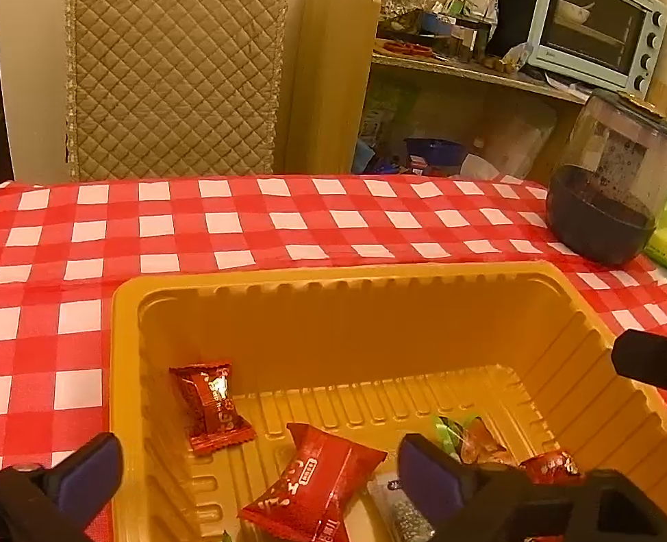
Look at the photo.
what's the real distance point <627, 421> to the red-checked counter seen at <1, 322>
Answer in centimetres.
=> 38.7 centimetres
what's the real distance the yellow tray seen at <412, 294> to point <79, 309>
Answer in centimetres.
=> 20.8 centimetres
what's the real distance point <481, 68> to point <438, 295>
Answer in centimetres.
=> 86.1 centimetres
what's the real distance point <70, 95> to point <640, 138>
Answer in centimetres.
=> 93.2 centimetres
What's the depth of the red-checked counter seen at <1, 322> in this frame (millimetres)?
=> 277 millimetres
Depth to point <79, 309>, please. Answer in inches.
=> 11.8 inches
